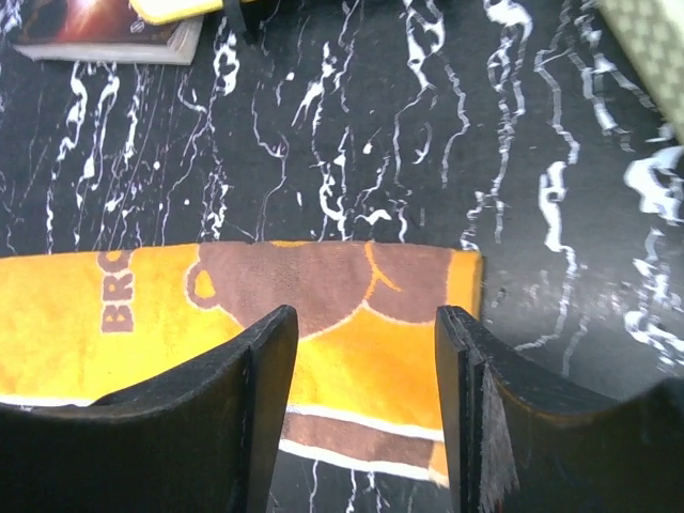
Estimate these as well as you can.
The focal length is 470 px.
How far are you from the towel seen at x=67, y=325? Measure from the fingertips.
14 in in a straight line.

